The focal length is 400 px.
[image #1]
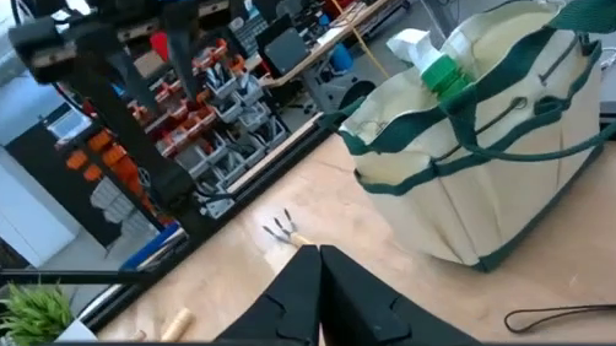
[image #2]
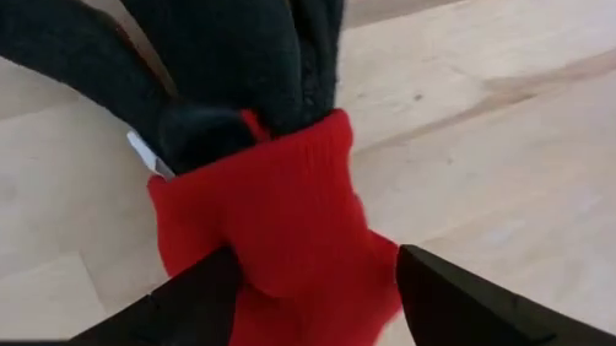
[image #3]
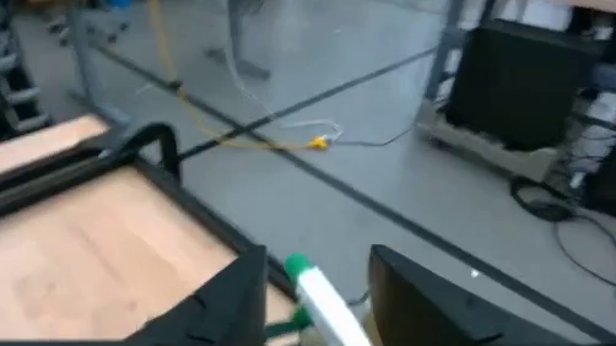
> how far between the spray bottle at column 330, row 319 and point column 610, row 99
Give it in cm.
252.5
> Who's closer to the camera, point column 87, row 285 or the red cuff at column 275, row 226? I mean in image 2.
red cuff at column 275, row 226
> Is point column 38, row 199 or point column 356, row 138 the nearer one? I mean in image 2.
point column 38, row 199
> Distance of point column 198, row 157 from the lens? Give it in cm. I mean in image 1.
237.4
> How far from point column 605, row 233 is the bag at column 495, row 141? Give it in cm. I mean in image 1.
11.0
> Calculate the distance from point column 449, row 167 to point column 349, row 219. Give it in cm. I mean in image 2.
10.1
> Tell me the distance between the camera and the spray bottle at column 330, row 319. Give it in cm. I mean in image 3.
22.2
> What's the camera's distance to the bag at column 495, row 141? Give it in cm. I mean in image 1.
28.1
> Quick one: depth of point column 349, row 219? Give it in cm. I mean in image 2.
10.5
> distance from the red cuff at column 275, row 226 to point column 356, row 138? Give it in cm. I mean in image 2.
7.8
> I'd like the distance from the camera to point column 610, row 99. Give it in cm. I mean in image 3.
216.3
